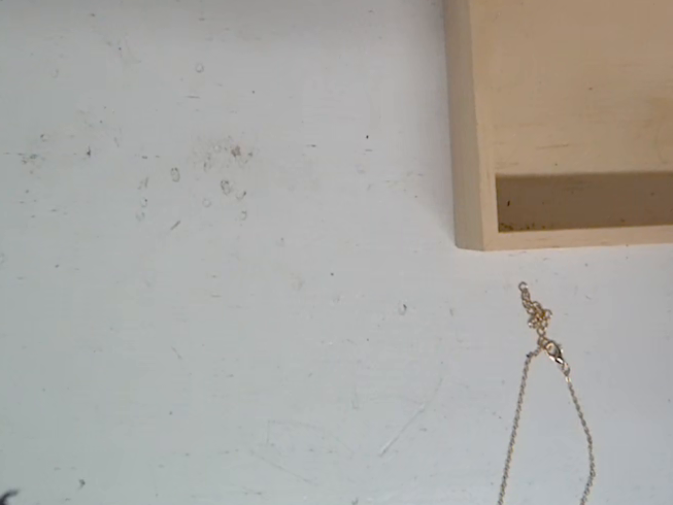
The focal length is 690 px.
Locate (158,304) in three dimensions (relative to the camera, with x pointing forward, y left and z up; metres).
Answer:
(0.299, 0.074, -0.018)

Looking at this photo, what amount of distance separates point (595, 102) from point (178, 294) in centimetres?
20.6

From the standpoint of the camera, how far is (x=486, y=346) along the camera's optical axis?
31.7cm

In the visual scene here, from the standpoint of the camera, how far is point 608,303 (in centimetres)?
32.3

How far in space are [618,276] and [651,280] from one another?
0.017 meters

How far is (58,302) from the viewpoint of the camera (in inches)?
11.59

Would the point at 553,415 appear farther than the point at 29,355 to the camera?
Yes

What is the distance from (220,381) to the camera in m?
0.303

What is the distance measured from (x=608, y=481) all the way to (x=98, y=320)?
23.2 cm

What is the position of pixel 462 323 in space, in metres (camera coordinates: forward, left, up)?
(0.315, -0.056, -0.027)

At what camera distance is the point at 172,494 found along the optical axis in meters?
0.302

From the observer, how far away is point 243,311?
30.3cm

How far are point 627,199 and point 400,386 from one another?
133 millimetres

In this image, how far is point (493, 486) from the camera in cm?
31.8

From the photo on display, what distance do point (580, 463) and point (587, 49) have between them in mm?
177

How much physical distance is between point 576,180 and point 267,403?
0.167 m

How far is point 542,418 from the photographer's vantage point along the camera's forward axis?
0.320 metres

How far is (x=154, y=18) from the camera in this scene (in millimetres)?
296

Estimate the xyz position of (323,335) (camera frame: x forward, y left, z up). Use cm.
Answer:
(30.8, 0.5, -3.1)
